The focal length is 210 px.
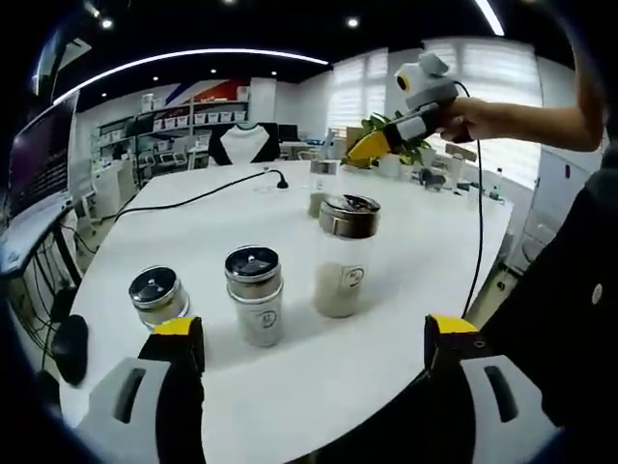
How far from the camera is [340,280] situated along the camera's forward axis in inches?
7.36

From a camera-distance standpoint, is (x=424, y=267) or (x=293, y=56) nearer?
(x=424, y=267)

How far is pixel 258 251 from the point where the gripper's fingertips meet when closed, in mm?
65

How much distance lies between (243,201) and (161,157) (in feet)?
13.59

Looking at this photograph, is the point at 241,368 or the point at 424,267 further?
the point at 424,267

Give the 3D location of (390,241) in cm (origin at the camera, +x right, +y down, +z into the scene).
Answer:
(14.5, 2.1, 37.5)

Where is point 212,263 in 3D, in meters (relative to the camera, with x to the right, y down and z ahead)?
(-0.153, 0.049, 0.273)

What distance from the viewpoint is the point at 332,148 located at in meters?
2.64

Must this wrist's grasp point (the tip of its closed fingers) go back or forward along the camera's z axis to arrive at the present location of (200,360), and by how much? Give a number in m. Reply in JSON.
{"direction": "back", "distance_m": 0.055}

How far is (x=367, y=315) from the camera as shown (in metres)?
0.21

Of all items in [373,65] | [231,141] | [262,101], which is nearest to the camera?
[231,141]

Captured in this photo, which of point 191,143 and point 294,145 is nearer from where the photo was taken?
point 294,145

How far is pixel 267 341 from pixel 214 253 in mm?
188

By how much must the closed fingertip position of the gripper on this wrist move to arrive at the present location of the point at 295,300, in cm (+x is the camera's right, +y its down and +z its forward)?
(-2.1, 3.2, 10.5)

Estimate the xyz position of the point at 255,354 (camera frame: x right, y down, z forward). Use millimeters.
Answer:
(-56, 115, 158)

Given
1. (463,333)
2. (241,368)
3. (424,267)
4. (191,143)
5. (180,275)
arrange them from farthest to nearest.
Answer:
(191,143) > (424,267) > (180,275) > (241,368) > (463,333)

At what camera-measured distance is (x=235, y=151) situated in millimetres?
1141

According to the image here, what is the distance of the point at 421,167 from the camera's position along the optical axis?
1.03m

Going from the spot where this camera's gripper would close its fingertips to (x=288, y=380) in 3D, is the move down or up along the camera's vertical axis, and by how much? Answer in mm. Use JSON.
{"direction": "down", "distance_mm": 78}

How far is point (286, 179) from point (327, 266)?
63.7 cm

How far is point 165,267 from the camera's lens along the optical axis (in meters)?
0.12

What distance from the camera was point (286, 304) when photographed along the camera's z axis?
0.22 m

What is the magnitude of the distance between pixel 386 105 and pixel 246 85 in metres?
3.48

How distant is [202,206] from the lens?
0.47 metres

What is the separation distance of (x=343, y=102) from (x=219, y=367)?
4192mm

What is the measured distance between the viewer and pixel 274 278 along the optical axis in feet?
0.47

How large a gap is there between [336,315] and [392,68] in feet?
11.46
